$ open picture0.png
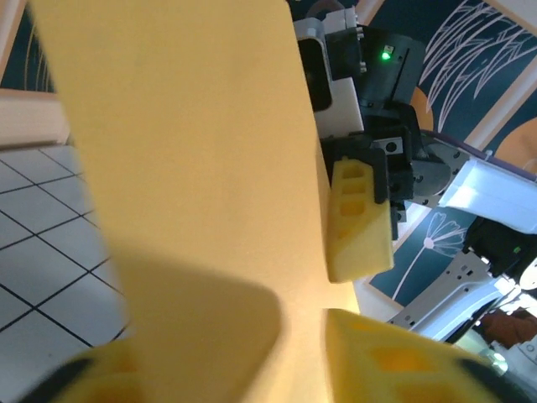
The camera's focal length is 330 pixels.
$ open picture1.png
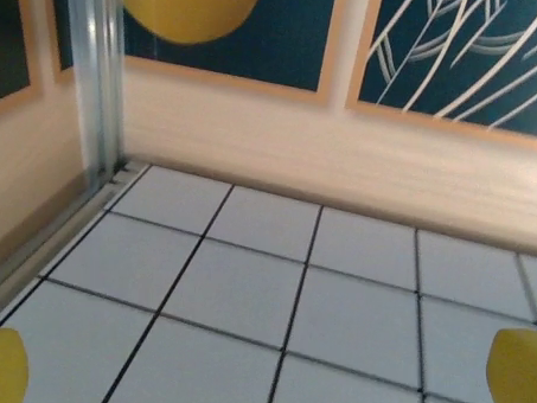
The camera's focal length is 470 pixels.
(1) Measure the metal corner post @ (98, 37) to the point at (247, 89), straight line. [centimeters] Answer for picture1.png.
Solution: Close to 16.3 cm.
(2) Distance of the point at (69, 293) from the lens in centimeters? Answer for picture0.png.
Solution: 45.2 cm, roughly.
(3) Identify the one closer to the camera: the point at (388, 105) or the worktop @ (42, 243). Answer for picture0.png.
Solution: The point at (388, 105), it seems.
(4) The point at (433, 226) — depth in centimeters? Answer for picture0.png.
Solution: Its depth is about 72.5 cm.
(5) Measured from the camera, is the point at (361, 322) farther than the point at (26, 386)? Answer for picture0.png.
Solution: no
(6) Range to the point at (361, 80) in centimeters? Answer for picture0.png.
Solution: The depth is 23.7 cm.
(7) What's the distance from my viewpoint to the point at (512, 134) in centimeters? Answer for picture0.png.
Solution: Maybe 67.4 cm.
